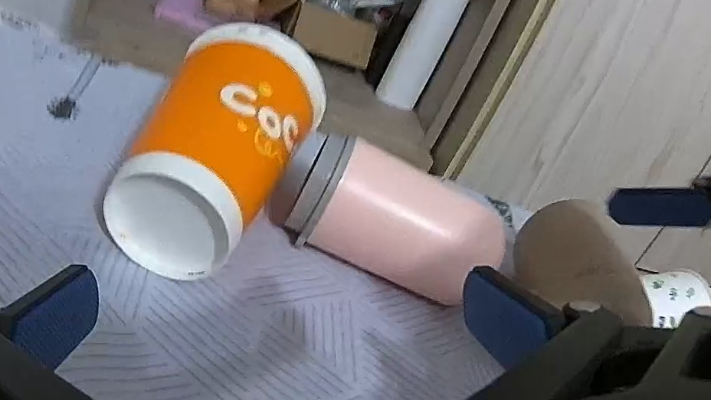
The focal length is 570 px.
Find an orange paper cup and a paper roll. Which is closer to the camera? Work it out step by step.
Orange paper cup: pixel (218, 155), depth ≈ 24.2 cm
Paper roll: pixel (421, 48), depth ≈ 75.3 cm
Depths: 24.2 < 75.3
Answer: orange paper cup
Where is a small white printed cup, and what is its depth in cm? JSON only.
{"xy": [678, 290], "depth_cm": 31.3}
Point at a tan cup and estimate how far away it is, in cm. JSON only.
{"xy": [586, 259], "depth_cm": 27.8}
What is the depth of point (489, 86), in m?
0.664
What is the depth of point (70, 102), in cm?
34.2
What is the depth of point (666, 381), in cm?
6.1
